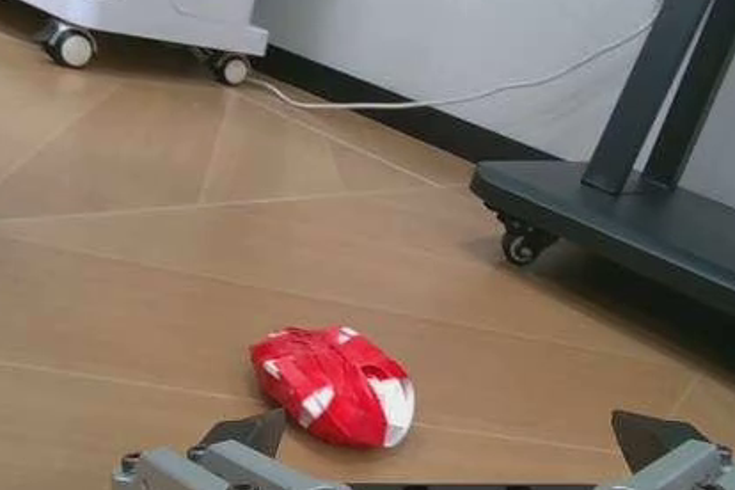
**If you measured the crumpled wrapper at (x=332, y=386) with a tape, what would you get along its longest side in centimetres? Tell me briefly.**
8 cm or so.

